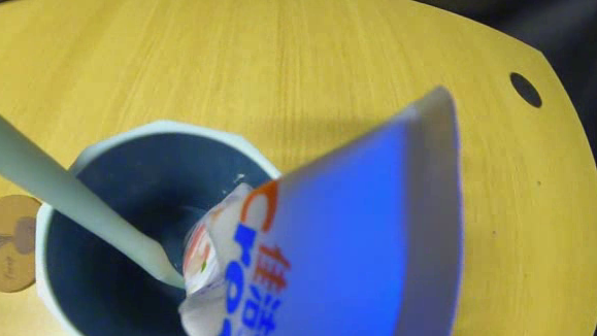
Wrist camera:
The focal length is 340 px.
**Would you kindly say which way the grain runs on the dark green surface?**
The surface is yellowish, not dark green.

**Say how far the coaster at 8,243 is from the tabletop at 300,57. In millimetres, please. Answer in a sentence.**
A string stretched from the coaster at 8,243 to the tabletop at 300,57 would measure 295 millimetres.

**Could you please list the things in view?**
There is a cup, a blue and white tube with printed lettering, a pale handle, a brown coaster and a wooden tabletop.

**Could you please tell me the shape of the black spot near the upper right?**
Round or oval

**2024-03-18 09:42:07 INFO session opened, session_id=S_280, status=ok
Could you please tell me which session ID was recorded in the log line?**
The session ID recorded is S_280.

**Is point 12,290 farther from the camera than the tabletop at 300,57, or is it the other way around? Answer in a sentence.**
Between the tabletop at 300,57 and point 12,290, the one that lies farther from the camera is the tabletop at 300,57.

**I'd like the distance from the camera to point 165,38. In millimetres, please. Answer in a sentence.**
Relative to the camera, point 165,38 sits at a depth of 274 millimetres.

